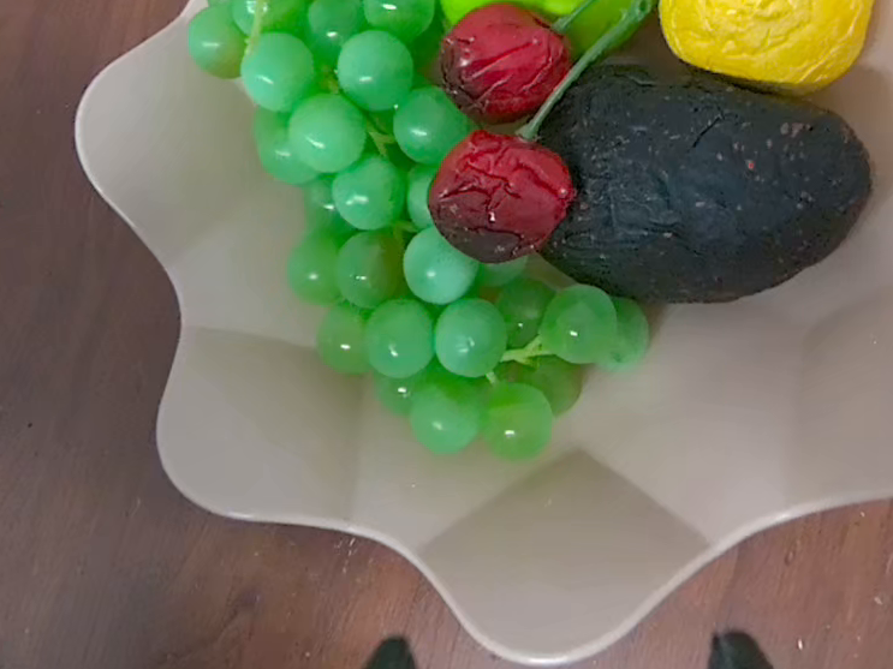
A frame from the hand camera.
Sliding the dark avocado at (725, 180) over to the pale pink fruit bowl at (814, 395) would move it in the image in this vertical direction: down.
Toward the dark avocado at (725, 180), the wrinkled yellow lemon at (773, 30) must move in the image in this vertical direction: down.
